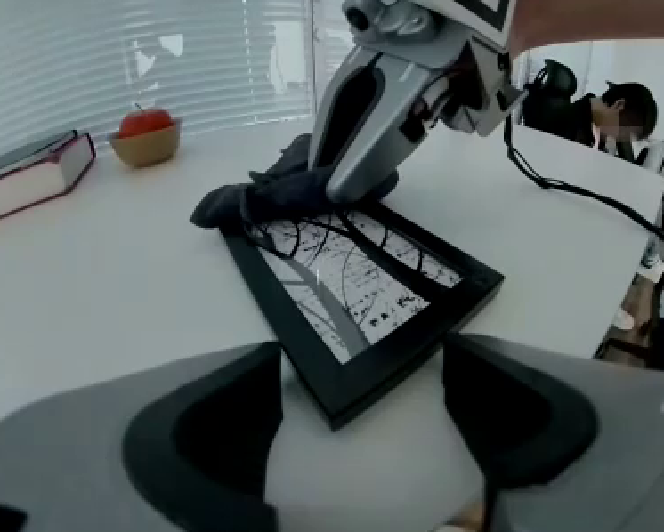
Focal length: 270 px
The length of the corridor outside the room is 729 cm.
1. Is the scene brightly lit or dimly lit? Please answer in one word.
Bright
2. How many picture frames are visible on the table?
One picture frame
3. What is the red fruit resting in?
The red fruit is resting in a small tan bowl.
4. Please tell me the depth of the cloth seen at <260, 194> as seen from the camera. I need it in inches.
About 6.7 inches.
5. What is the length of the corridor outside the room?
729 cm
